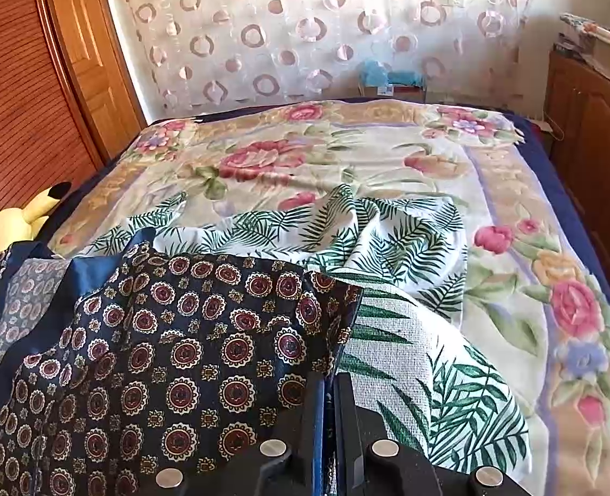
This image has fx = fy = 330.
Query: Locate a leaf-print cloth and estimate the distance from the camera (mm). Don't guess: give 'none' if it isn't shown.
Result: <412, 363>, 129 mm
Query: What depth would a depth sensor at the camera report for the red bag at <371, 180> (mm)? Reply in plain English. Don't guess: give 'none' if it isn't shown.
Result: none
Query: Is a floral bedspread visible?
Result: yes
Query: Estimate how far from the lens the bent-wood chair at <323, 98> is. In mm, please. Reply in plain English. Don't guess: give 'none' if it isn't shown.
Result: none
